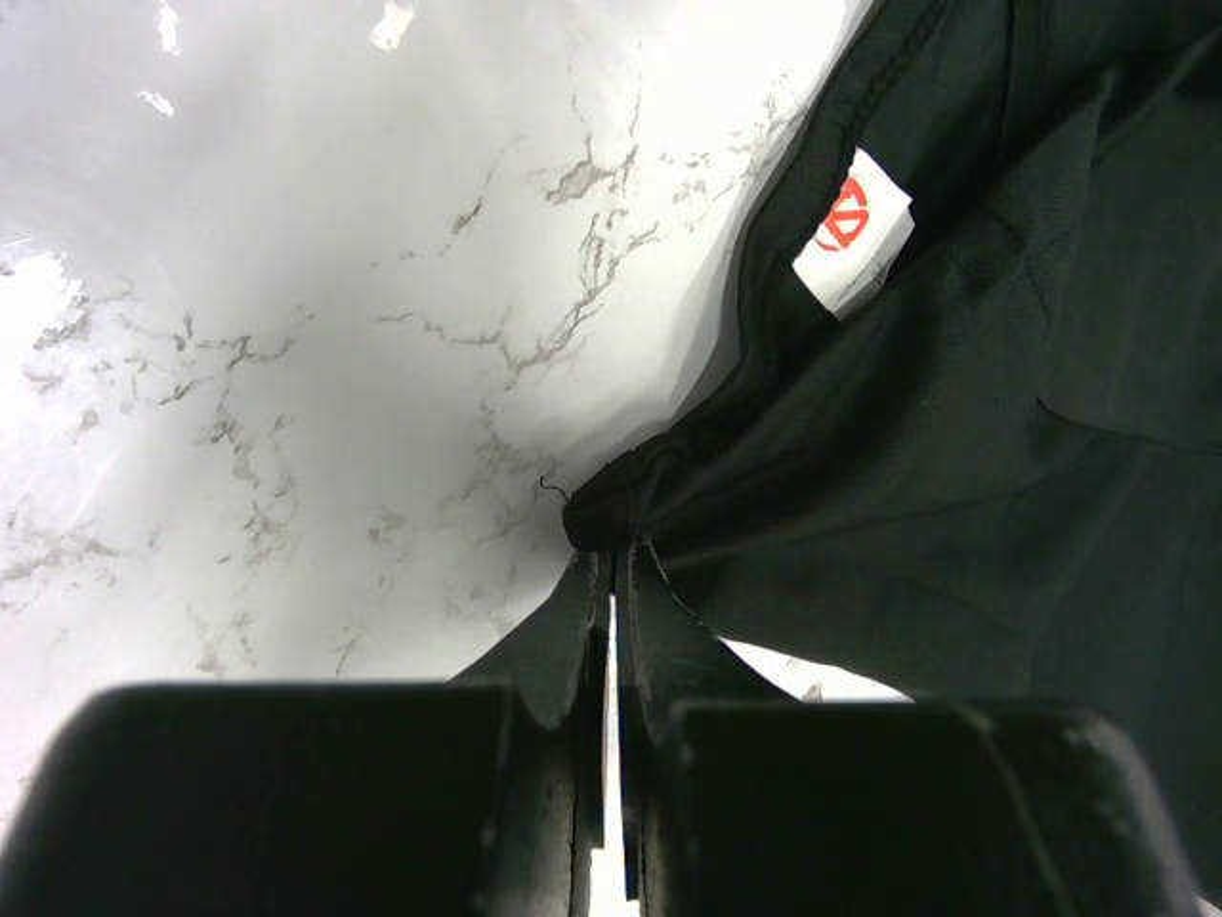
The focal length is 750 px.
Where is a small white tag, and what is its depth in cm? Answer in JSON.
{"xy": [842, 266], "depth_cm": 16.0}
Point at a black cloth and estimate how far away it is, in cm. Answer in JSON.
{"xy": [951, 491], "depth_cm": 19.0}
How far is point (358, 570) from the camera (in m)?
0.130
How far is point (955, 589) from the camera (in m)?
0.201
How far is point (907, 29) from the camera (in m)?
0.158
